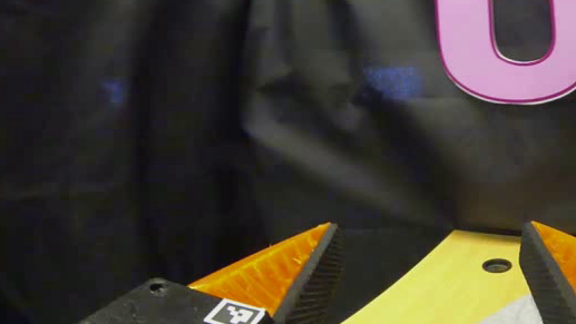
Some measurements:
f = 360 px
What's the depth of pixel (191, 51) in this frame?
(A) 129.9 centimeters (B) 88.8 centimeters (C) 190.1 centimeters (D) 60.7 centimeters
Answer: D
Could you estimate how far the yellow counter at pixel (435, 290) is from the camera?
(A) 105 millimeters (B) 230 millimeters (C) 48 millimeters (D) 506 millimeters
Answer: D
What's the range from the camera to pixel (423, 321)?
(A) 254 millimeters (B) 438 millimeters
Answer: B
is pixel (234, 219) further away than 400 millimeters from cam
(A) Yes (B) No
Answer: A
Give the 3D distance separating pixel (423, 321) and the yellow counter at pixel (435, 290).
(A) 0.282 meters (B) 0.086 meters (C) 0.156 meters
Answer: B
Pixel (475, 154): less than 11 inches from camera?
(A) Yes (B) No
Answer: B
